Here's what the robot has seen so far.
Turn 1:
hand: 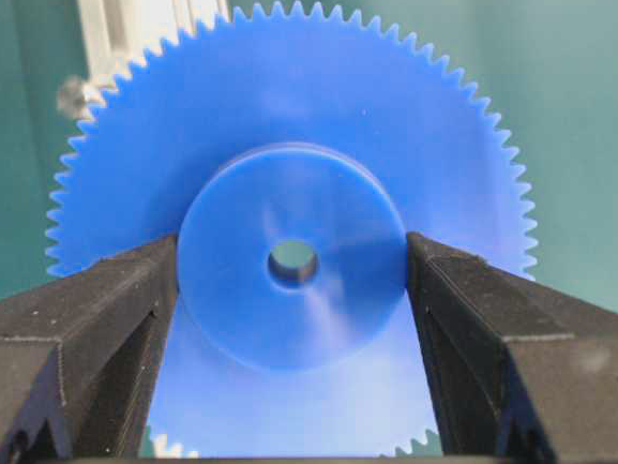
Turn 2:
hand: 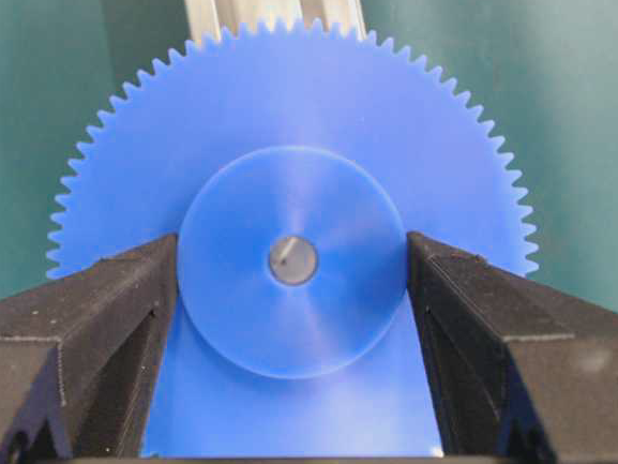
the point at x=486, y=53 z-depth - 21.8 cm
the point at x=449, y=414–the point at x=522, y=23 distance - 14.6 cm
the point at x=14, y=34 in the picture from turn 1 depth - 30.6 cm
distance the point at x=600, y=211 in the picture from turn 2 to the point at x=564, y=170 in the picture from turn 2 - 1.7 cm
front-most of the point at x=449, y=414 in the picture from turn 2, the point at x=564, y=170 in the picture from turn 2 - the point at x=449, y=414 in the picture from turn 2
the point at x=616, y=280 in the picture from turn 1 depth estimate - 27.3 cm
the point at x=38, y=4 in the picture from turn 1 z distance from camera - 30.6 cm
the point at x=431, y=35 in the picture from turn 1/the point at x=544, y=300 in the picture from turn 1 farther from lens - the point at x=431, y=35 in the picture from turn 1
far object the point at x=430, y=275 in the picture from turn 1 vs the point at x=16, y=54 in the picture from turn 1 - the point at x=16, y=54 in the picture from turn 1
